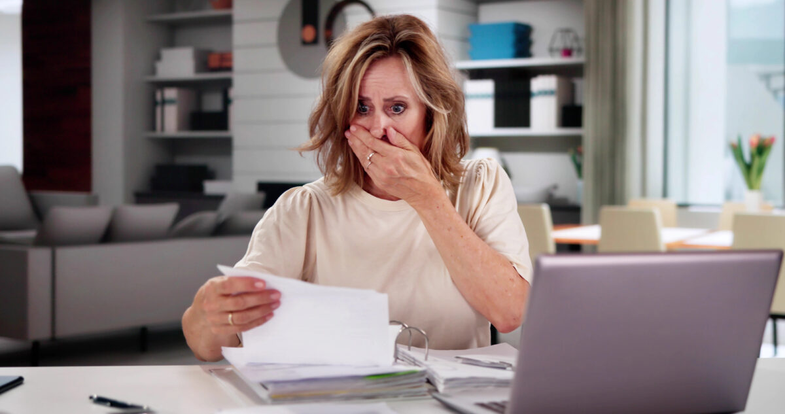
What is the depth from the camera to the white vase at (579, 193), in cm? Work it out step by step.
Opposite edges: (580, 179), (579, 205)
Real size parallel to the image plane: about 19.0 cm
Size in pixels = sqrt((580 - 579)^2 + (205 - 179)^2) = 26 px
Focal length: about 820 px
Distance from the camera = focal length * real size / size in pixels = 820 * 19.0 / 26 = 599.2 cm
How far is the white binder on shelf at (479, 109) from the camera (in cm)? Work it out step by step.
Opposite edges: (478, 79), (478, 133)
Real size parallel to the image plane: about 37.5 cm
Size in pixels = 133 - 79 = 54 px
Distance from the camera = focal length * real size / size in pixels = 820 * 37.5 / 54 = 569.4 cm
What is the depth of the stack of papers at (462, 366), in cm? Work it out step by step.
Opposite edges: (397, 359), (514, 360)
Real size parallel to the image plane: about 15.9 cm
Size in pixels = sqrt((514 - 397)^2 + (360 - 359)^2) = 117 px
Distance from the camera = focal length * real size / size in pixels = 820 * 15.9 / 117 = 111.4 cm
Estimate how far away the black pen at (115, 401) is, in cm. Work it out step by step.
Opposite edges: (89, 396), (148, 410)
Real size parallel to the image plane: about 7.5 cm
Size in pixels = sqrt((148 - 89)^2 + (410 - 396)^2) = 61 px
Distance from the camera = focal length * real size / size in pixels = 820 * 7.5 / 61 = 100.8 cm
